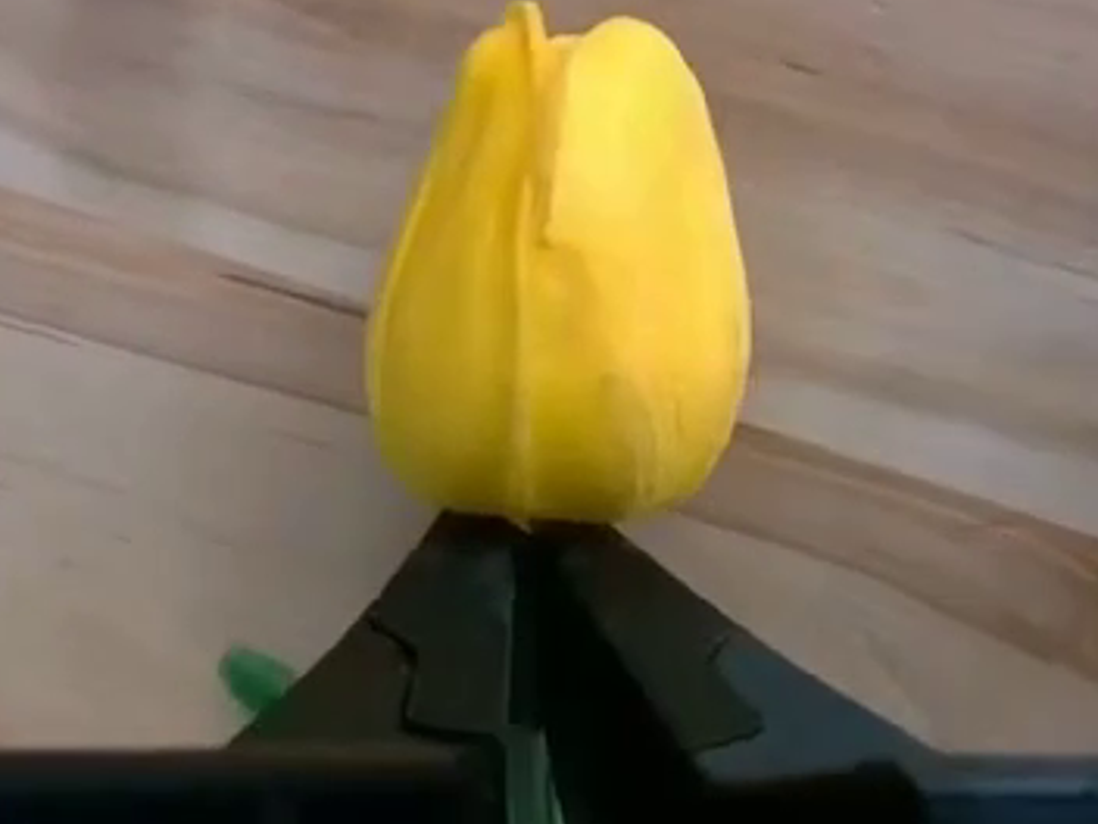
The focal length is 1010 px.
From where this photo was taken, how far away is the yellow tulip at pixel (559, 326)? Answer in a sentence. The estimated depth of the yellow tulip at pixel (559, 326) from the camera is 9 centimeters.
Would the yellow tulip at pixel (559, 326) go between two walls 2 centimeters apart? no
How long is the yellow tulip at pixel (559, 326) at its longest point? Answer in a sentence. The estimate for the length of the yellow tulip at pixel (559, 326) is 5 centimeters.
